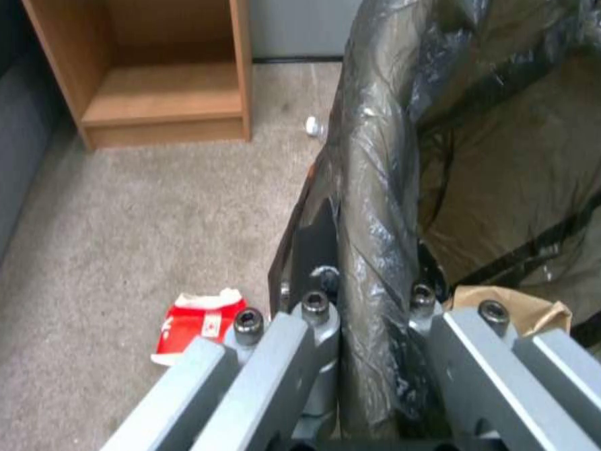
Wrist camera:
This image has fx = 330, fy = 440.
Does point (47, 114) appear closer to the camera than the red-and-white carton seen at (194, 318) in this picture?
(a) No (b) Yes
a
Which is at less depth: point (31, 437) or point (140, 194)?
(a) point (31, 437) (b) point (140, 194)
a
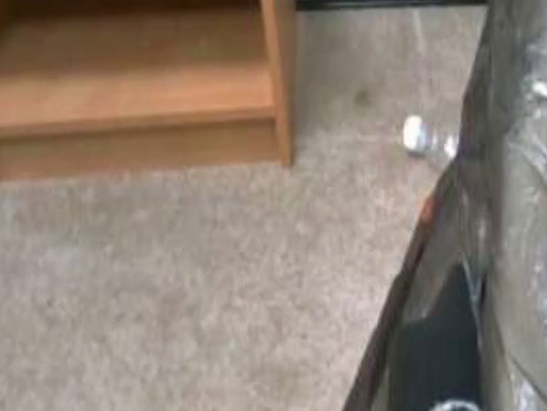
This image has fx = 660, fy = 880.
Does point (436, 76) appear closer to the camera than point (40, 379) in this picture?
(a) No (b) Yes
a
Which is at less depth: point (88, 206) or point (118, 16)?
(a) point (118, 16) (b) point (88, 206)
b
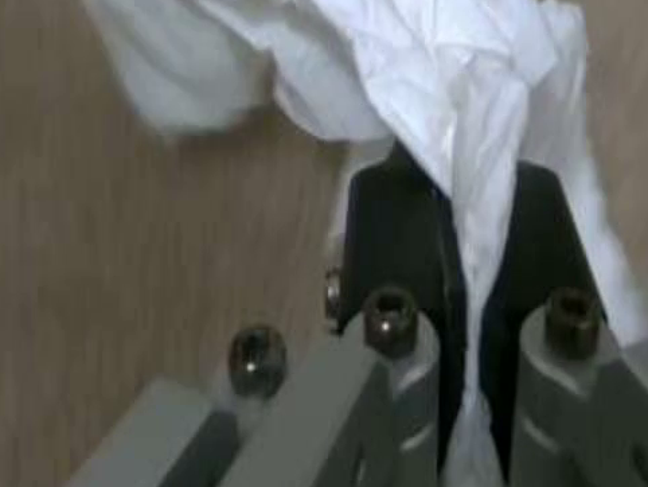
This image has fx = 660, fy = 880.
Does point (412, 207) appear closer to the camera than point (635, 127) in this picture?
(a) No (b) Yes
b
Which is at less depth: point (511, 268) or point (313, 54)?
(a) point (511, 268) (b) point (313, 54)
a
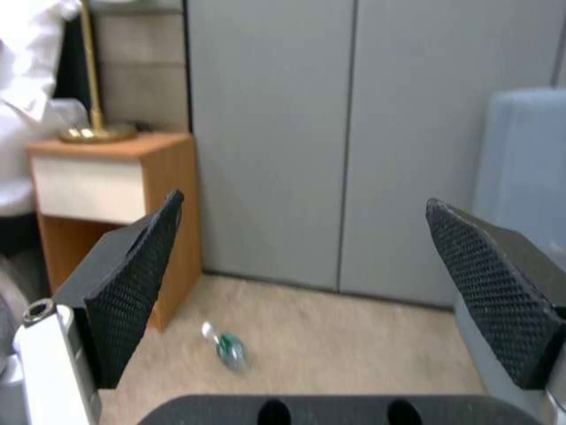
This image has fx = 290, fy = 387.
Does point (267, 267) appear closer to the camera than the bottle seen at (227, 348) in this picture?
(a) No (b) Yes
a
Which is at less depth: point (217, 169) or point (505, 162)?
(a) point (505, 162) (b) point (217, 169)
a
